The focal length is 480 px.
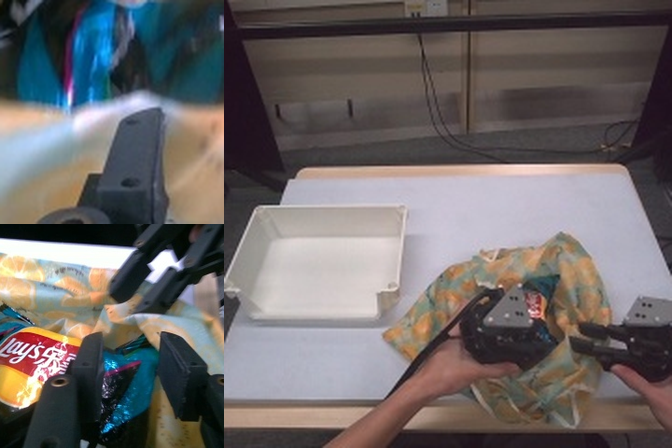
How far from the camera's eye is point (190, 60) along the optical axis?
0.462 feet

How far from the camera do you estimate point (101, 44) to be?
13.2 cm

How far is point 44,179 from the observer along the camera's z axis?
98 millimetres

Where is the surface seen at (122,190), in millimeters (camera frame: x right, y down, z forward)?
(2, 11, 70)

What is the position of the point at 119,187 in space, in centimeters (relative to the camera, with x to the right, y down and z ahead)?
(0.1, 1.1, 7.1)

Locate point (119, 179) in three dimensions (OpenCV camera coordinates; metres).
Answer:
(0.001, 0.010, 0.073)

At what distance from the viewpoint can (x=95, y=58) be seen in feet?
0.43

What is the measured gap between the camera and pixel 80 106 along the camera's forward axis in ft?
0.43

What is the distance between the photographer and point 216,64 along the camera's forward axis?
0.14 m

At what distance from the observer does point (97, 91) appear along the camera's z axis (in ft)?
0.43

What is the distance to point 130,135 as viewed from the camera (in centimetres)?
8.6

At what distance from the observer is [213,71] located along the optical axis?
0.466 feet
